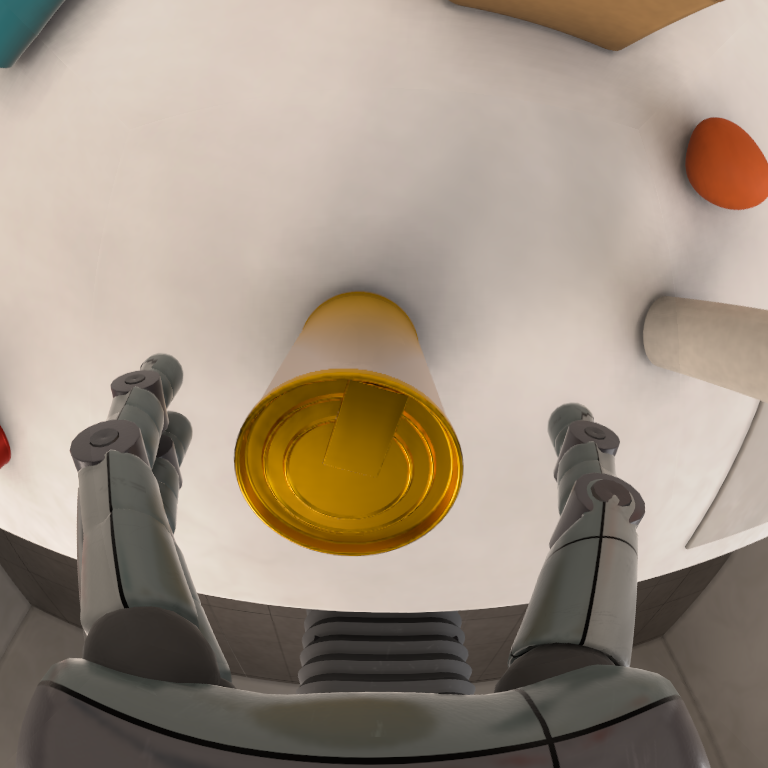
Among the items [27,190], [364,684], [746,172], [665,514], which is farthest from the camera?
[364,684]

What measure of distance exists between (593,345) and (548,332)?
31 mm

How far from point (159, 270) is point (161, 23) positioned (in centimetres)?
13.9

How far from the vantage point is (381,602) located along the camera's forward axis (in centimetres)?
26.7

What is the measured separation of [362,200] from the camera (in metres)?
0.15

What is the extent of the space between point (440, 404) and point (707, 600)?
3735mm

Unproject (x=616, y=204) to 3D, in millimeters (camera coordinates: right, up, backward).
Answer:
(119, 92, -152)

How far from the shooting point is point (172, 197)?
0.477ft

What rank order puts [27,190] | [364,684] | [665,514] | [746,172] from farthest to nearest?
[364,684] > [665,514] > [27,190] > [746,172]

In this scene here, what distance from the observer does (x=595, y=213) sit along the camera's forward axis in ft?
0.51

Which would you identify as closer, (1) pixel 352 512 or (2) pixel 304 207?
(1) pixel 352 512

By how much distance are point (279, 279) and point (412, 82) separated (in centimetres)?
11.1

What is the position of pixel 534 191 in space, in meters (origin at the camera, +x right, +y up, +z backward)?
(0.070, 0.090, -0.151)

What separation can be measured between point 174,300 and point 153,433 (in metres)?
0.11

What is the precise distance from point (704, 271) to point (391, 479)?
0.745 ft

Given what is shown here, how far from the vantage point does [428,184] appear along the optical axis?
0.15m

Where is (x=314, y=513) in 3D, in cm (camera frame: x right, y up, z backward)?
(-1.9, -3.6, -9.9)

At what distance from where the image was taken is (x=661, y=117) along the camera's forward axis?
0.13 meters

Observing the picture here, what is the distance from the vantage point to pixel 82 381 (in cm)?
18.2

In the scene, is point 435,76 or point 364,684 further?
point 364,684

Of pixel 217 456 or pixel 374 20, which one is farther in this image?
pixel 217 456

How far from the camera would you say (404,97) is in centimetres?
13.3

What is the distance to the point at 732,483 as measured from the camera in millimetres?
236
